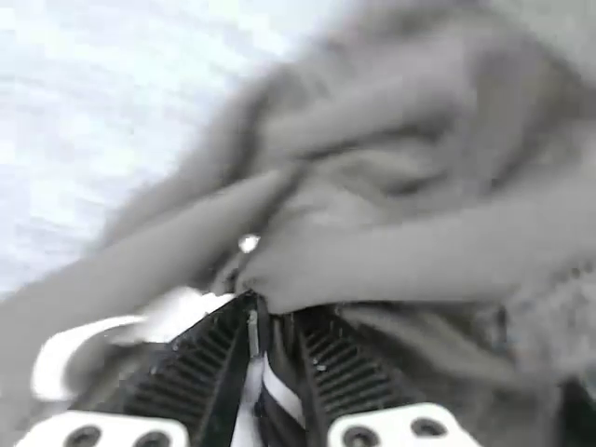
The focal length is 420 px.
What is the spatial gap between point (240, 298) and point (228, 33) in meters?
0.077

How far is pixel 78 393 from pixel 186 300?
0.160 ft

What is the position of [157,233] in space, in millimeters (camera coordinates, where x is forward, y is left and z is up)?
(136, 42, -4)

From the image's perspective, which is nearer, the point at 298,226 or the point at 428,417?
the point at 428,417

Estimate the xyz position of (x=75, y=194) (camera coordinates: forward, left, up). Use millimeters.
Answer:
(124, 61, 7)

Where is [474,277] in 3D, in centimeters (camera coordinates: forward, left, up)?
(13.8, -6.0, -1.9)

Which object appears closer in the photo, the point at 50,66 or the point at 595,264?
the point at 50,66

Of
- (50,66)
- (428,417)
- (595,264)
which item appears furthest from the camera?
(595,264)

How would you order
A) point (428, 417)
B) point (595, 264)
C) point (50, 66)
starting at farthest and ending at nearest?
1. point (595, 264)
2. point (50, 66)
3. point (428, 417)

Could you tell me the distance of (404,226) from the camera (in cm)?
13.7

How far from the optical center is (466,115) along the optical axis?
0.446 feet

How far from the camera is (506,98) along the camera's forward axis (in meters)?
0.136

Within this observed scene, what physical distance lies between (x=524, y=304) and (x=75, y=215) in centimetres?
14.5

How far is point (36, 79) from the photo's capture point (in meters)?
0.117

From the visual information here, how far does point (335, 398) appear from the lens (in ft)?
0.303

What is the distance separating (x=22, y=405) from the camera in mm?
143

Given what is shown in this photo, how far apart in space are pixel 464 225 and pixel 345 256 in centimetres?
3.9

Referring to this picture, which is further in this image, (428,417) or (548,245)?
(548,245)

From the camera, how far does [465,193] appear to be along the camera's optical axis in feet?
0.460

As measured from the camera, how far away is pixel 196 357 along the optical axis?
0.352 ft

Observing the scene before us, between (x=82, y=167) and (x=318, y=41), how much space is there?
76 millimetres

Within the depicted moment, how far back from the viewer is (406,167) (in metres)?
0.138

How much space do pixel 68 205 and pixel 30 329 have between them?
0.048 m
